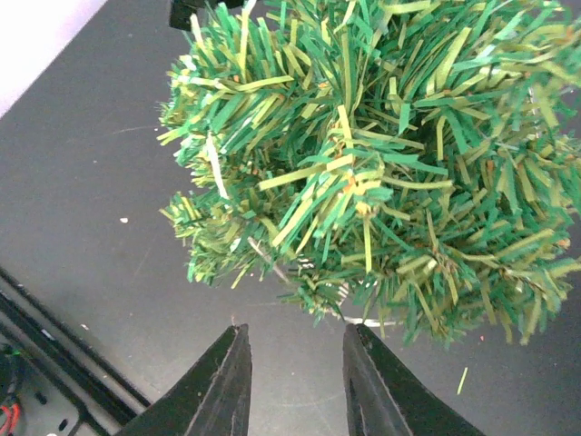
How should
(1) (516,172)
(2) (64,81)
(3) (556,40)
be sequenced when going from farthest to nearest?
(2) (64,81) > (1) (516,172) > (3) (556,40)

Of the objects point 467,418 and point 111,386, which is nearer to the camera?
point 467,418

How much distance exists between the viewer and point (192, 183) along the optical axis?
39.0 cm

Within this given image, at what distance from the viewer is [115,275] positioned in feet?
1.22

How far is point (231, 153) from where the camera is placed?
0.14 m

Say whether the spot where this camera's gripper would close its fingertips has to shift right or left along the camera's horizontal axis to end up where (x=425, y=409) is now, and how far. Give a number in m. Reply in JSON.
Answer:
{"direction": "right", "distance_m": 0.018}

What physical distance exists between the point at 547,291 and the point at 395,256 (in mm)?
48

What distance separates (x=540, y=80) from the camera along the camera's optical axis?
3.32 inches

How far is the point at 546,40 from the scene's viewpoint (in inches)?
3.29

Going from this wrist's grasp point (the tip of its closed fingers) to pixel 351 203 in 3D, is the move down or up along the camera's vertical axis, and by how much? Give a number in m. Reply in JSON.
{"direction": "up", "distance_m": 0.037}

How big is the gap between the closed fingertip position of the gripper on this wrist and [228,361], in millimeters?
29

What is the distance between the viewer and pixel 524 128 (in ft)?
0.31

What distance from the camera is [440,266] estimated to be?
106 millimetres

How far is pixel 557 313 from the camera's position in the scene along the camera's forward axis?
11.81 inches

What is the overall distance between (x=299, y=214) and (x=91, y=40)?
530 mm

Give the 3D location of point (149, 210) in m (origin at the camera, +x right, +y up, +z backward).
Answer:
(-0.151, 0.010, -0.388)

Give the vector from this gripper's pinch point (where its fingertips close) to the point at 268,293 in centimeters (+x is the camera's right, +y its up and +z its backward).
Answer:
(-2.1, -3.8, -24.6)

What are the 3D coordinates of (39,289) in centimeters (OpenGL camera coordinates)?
(-26.8, -7.6, -38.0)

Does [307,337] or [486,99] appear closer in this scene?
[486,99]

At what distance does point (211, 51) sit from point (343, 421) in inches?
11.85

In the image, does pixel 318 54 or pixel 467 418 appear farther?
pixel 467 418

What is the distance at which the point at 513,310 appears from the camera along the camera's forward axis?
114 mm

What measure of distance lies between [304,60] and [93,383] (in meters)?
0.36

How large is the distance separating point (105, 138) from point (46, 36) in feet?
0.75

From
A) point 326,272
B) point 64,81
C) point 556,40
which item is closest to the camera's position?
point 556,40

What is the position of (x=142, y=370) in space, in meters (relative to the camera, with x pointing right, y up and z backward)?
(-0.139, -0.145, -0.338)

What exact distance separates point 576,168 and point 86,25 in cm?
59.2
